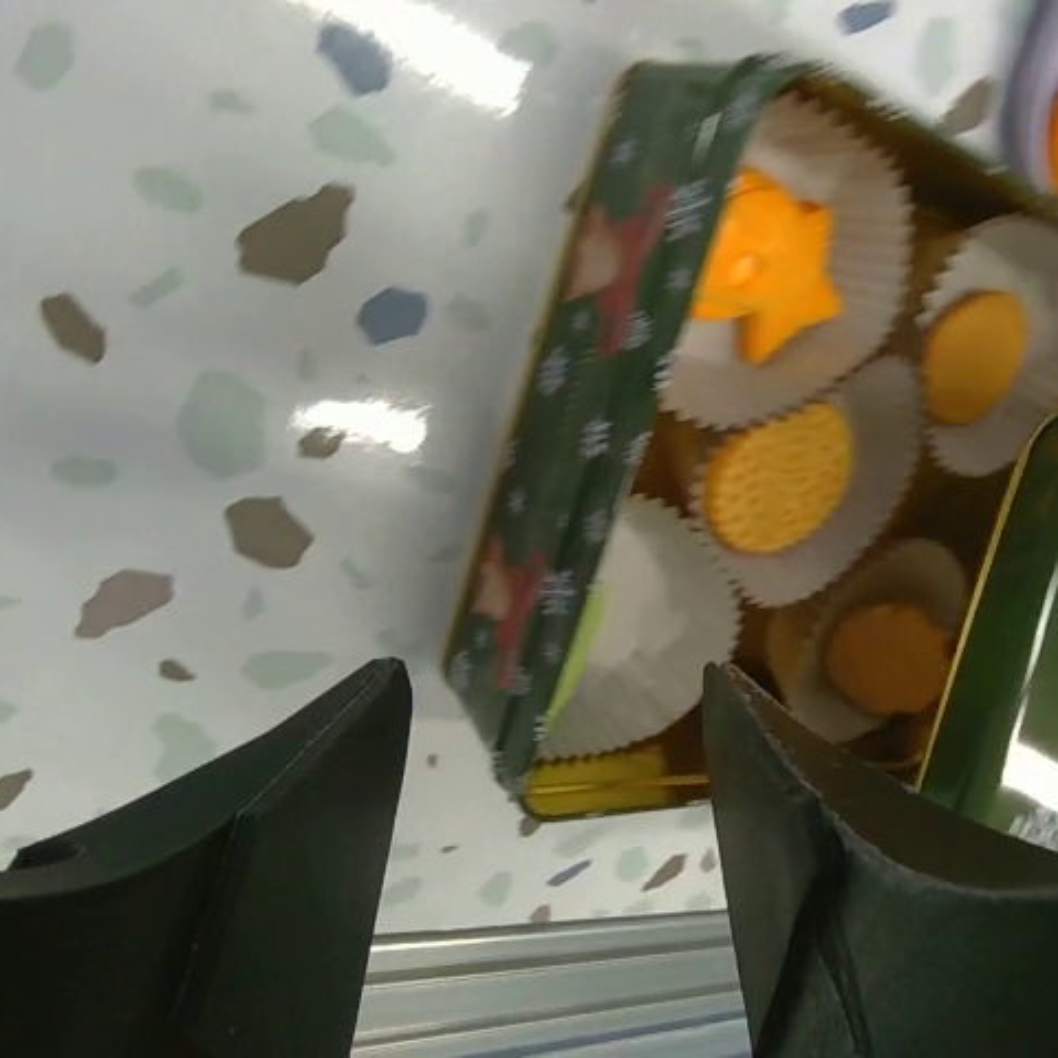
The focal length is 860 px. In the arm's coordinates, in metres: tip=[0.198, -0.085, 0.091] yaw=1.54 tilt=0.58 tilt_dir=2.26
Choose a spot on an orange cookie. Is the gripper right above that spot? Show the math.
Orange cookie: pixel (779, 474)
Where the gripper would land: (419, 501)
Gap right in the image: about 0.093 m
Gap up in the image: about -0.001 m
Image right, in the arm's axes = (cos(yaw), sin(yaw)) = (cos(1.54), sin(1.54)) = (0.031, 1.000)
Image up, in the arm's axes = (-sin(yaw), cos(yaw)) = (-1.000, 0.031)
Move = gap right * image right + gap up * image up = 0.093 * (0.031, 1.000) + (-0.001) * (-1.000, 0.031) = (0.004, 0.093) m
Target = tip + move = (0.198, -0.085) + (0.004, 0.093) = (0.202, 0.008) m
Distance to move = sqrt(0.004^2 + 0.093^2) = 0.093 m
Lined up (within 0.02 m)? 0.093 >= 0.02, so no
